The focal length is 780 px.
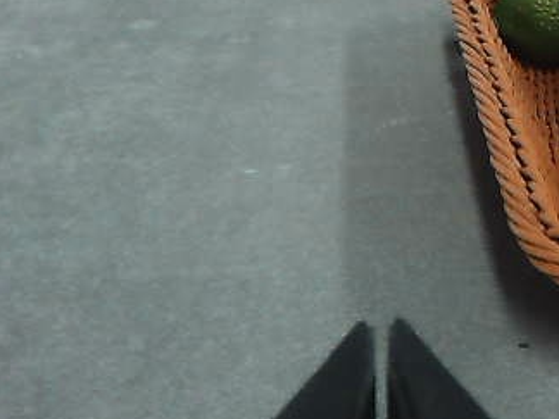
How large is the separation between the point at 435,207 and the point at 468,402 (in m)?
0.249

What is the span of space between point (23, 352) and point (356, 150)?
0.560 ft

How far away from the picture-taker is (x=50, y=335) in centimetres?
30.6

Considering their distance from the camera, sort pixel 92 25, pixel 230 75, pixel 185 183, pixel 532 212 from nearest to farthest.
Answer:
pixel 532 212 → pixel 185 183 → pixel 230 75 → pixel 92 25

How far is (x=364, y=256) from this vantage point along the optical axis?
319 millimetres

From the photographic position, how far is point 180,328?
30.0 cm

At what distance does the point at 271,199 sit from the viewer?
0.358m

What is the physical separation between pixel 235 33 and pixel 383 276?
25.7 cm

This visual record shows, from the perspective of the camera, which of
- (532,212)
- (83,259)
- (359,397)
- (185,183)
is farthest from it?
(185,183)

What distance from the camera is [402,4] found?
20.59 inches

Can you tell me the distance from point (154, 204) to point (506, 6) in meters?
0.207

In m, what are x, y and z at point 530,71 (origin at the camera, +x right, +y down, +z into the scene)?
(0.135, -0.074, 0.407)

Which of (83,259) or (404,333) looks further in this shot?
(83,259)

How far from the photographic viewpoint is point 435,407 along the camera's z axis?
93 mm

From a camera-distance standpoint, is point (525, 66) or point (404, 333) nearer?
point (404, 333)

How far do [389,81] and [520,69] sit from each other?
2.90 inches

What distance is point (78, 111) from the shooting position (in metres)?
0.444

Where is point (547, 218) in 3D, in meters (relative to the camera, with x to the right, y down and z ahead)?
(0.079, 0.003, 0.225)

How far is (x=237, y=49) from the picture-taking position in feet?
1.608

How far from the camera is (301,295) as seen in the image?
1.001 ft

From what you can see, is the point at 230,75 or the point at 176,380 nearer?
the point at 176,380

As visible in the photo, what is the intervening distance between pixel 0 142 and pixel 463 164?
237mm

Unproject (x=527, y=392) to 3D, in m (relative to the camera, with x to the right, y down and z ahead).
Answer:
(0.081, 0.060, 0.254)
